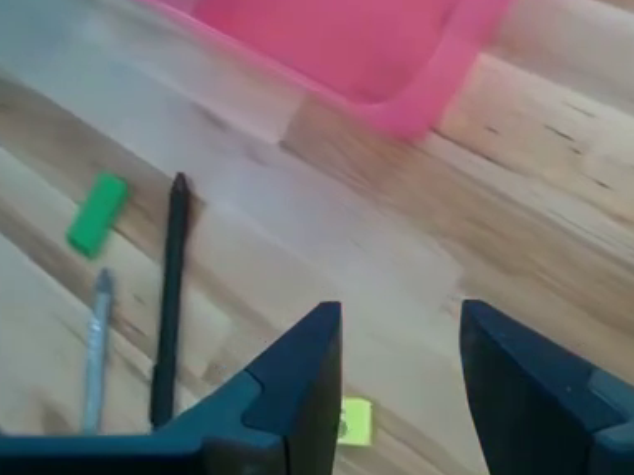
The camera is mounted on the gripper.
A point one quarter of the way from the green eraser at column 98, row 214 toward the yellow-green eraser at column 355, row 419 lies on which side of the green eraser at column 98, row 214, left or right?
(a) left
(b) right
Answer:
b
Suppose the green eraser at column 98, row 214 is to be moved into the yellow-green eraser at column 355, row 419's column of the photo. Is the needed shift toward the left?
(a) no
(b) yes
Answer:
a
